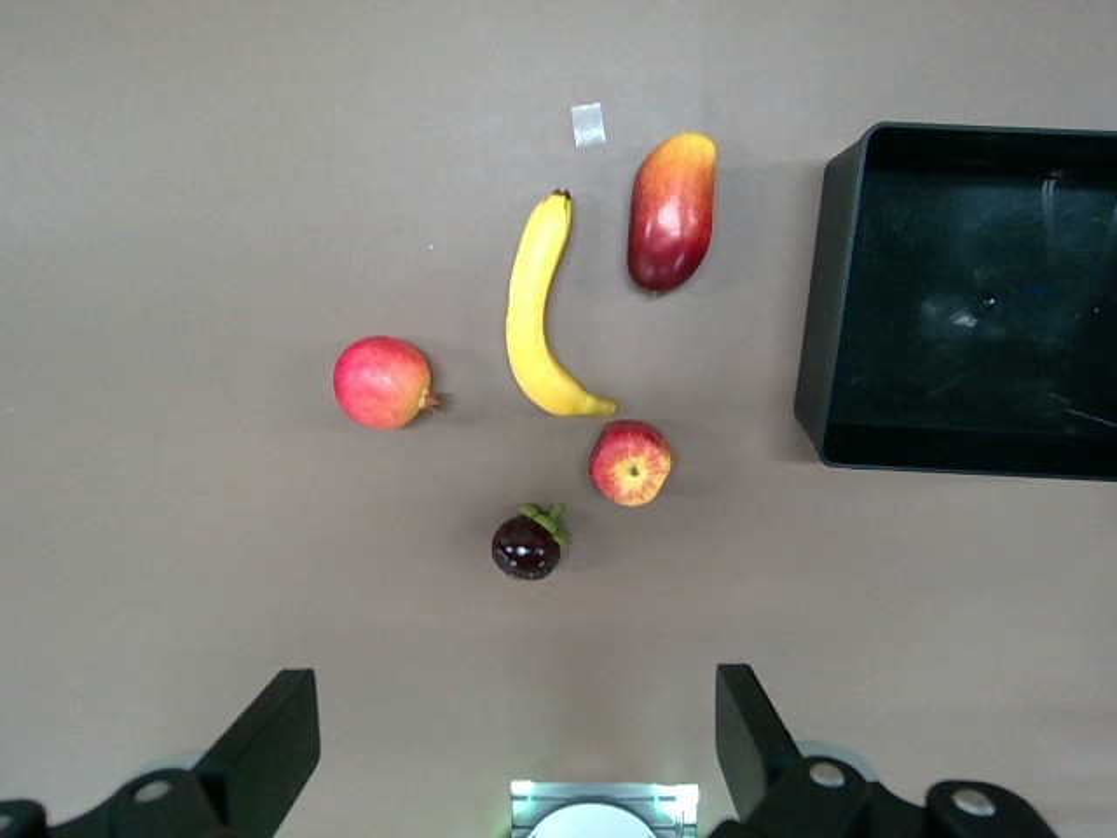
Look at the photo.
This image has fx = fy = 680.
Where in the image can you see the yellow banana? 538,315
What depth would a depth sensor at the camera report for the dark mangosteen? Answer in cm. Digits only. 57.6
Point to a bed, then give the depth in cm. Not in the image.
Find the box. Give the pixel, then the depth in cm. 821,315, 51.9 cm
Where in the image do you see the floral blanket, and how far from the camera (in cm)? Not found.
